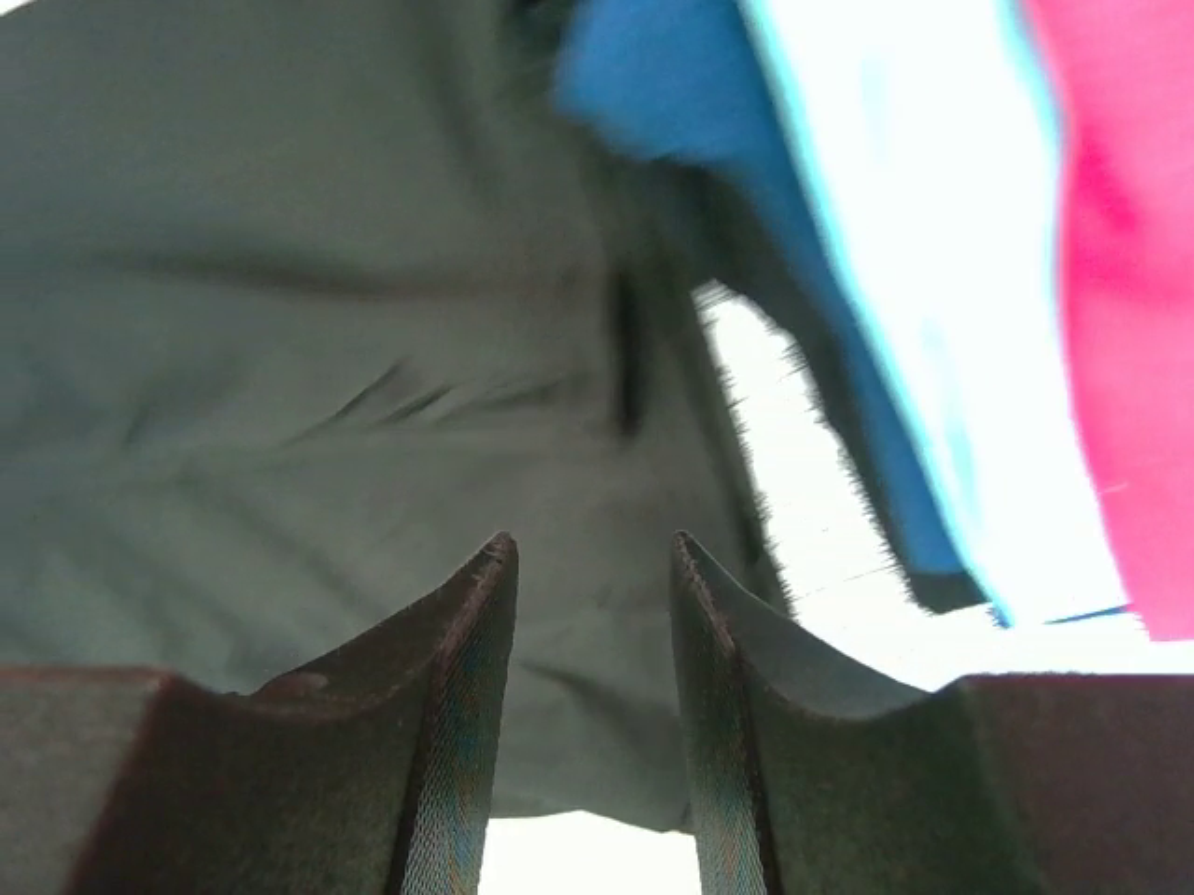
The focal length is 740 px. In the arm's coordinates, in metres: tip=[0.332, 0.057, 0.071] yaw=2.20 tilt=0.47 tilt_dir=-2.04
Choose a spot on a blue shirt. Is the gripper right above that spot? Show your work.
Blue shirt: at (653, 96)
Spot straight below the gripper: (643, 430)
Error right in the image: about 0.008 m
Error up in the image: about 0.084 m
Image right, in the arm's axes = (cos(yaw), sin(yaw)) = (cos(2.20), sin(2.20)) = (-0.589, 0.808)
Image up, in the arm's axes = (-sin(yaw), cos(yaw)) = (-0.808, -0.589)
Move = error right * image right + error up * image up = 0.008 * (-0.589, 0.808) + 0.084 * (-0.808, -0.589) = (-0.073, -0.043) m
Goal = tip + move = (0.332, 0.057) + (-0.073, -0.043) = (0.259, 0.014) m
Length of the move = sqrt((-0.073)^2 + (-0.043)^2) = 0.085 m
Lined up (within 0.02 m)? 0.085 >= 0.02, so no
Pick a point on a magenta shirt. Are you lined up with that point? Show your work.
Magenta shirt: at (1120, 280)
Spot straight below the gripper: (643, 430)
Error right in the image: about 0.086 m
Error up in the image: about 0.056 m
Image right, in the arm's axes = (cos(yaw), sin(yaw)) = (cos(2.20), sin(2.20)) = (-0.589, 0.808)
Image up, in the arm's axes = (-sin(yaw), cos(yaw)) = (-0.808, -0.589)
Move = error right * image right + error up * image up = 0.086 * (-0.589, 0.808) + 0.056 * (-0.808, -0.589) = (-0.096, 0.037) m
Goal = tip + move = (0.332, 0.057) + (-0.096, 0.037) = (0.236, 0.094) m
Length of the move = sqrt((-0.096)^2 + 0.037^2) = 0.103 m
Lined up (within 0.02 m)? 0.103 >= 0.02, so no
